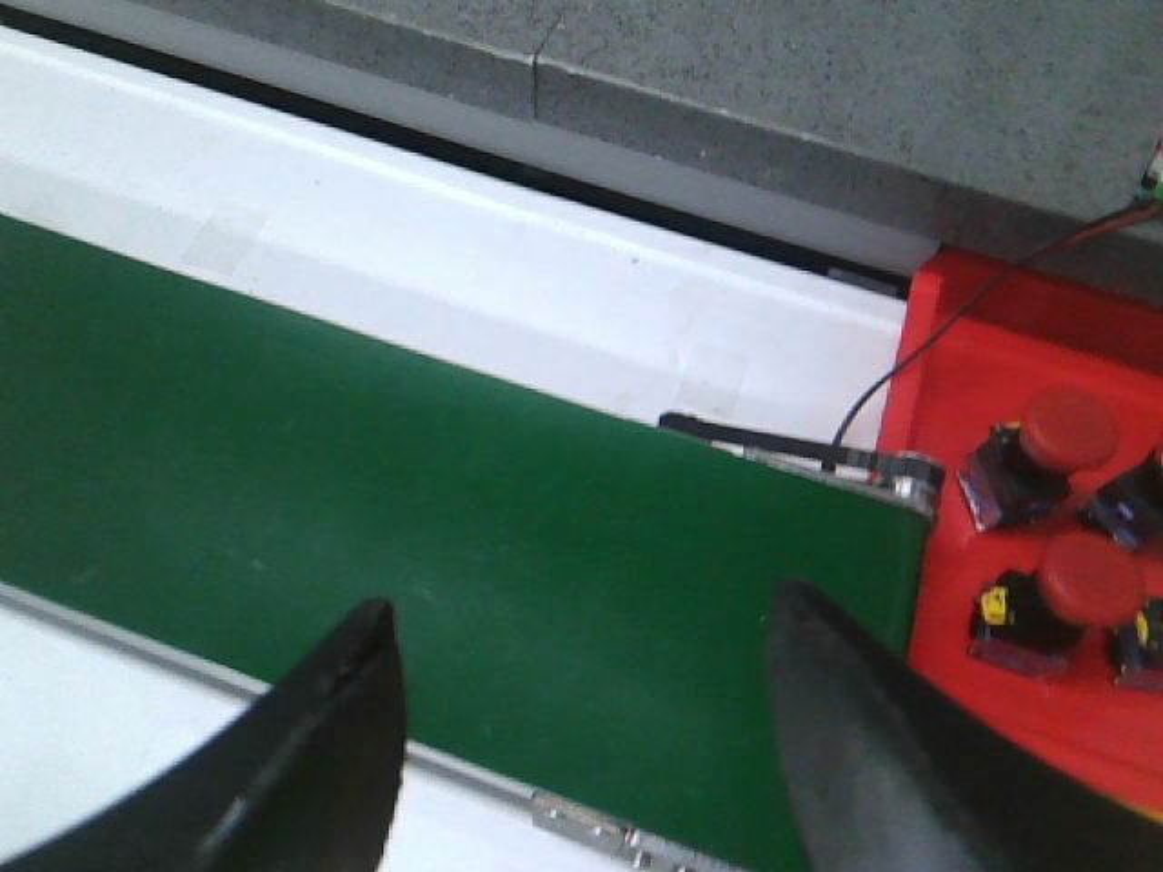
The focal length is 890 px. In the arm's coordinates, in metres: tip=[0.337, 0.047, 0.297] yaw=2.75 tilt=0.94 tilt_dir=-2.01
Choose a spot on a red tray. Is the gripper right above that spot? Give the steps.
Red tray: pixel (1047, 331)
Spot straight below the gripper: (560, 870)
Gap right in the picture ~ 0.258 m
Gap up in the picture ~ 0.257 m
Picture right, in the arm's axes = (cos(yaw), sin(yaw)) = (cos(2.75), sin(2.75)) = (-0.924, 0.382)
Picture up, in the arm's axes = (-sin(yaw), cos(yaw)) = (-0.382, -0.924)
Move = gap right * picture right + gap up * picture up = 0.258 * (-0.924, 0.382) + 0.257 * (-0.382, -0.924) = (-0.337, -0.139) m
New position = tip + move = (0.337, 0.047) + (-0.337, -0.139) = (0.000, -0.092) m
Distance to move = sqrt((-0.337)**2 + (-0.139)**2) = 0.365 m
Lined up (within 0.02 m)? 0.365 >= 0.02, so no
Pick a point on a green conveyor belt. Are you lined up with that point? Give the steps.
Green conveyor belt: pixel (228, 467)
Spot straight below the gripper: (560, 870)
Gap right in the picture ~ -0.131 m
Gap up in the picture ~ 0.141 m
Picture right, in the arm's axes = (cos(yaw), sin(yaw)) = (cos(2.75), sin(2.75)) = (-0.924, 0.382)
Picture up, in the arm's axes = (-sin(yaw), cos(yaw)) = (-0.382, -0.924)
Move = gap right * picture right + gap up * picture up = -0.131 * (-0.924, 0.382) + 0.141 * (-0.382, -0.924) = (0.067, -0.180) m
New position = tip + move = (0.337, 0.047) + (0.067, -0.180) = (0.404, -0.133) m
Distance to move = sqrt(0.067**2 + (-0.180)**2) = 0.192 m
Lined up (within 0.02 m)? 0.192 >= 0.02, so no
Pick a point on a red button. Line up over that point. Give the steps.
Red button: pixel (1087, 580)
Spot straight below the gripper: (560, 870)
Gap right in the picture ~ 0.193 m
Gap up in the picture ~ 0.093 m
Picture right, in the arm's axes = (cos(yaw), sin(yaw)) = (cos(2.75), sin(2.75)) = (-0.924, 0.382)
Picture up, in the arm's axes = (-sin(yaw), cos(yaw)) = (-0.382, -0.924)
Move = gap right * picture right + gap up * picture up = 0.193 * (-0.924, 0.382) + 0.093 * (-0.382, -0.924) = (-0.214, -0.012) m
New position = tip + move = (0.337, 0.047) + (-0.214, -0.012) = (0.123, 0.035) m
Distance to move = sqrt((-0.214)**2 + (-0.012)**2) = 0.214 m
Lined up before moving (within 0.02 m)? 0.214 >= 0.02, so no
